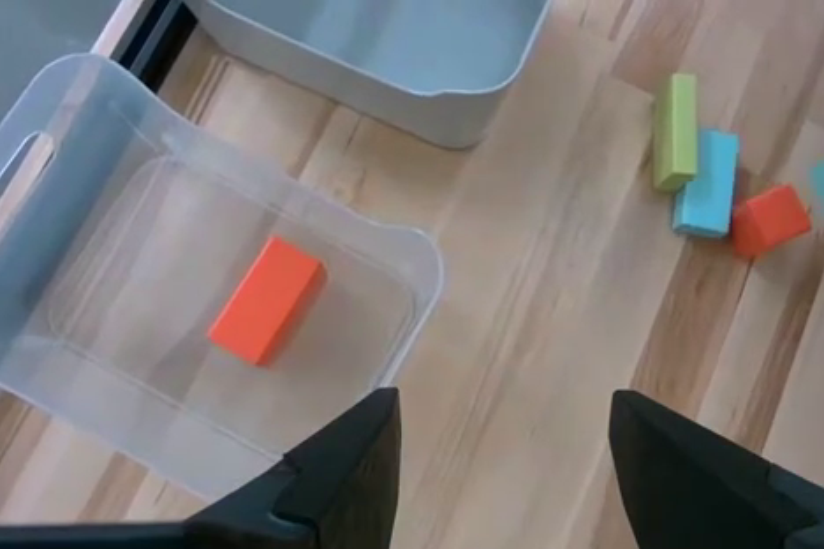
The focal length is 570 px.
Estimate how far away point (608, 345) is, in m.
0.33
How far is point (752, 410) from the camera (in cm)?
33.5
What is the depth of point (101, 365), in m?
0.30
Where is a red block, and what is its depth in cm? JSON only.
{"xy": [268, 300], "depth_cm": 28.3}
